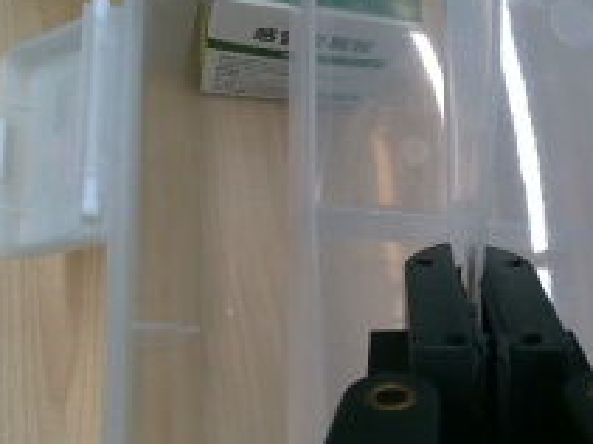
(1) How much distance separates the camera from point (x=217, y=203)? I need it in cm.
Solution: 27.9
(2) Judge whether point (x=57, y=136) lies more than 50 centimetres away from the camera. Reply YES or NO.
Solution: NO
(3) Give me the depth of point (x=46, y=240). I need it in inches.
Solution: 7.7
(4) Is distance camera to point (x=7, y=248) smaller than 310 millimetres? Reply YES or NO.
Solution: YES
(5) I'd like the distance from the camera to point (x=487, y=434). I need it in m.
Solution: 0.079
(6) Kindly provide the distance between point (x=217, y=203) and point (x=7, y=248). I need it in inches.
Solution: 3.7
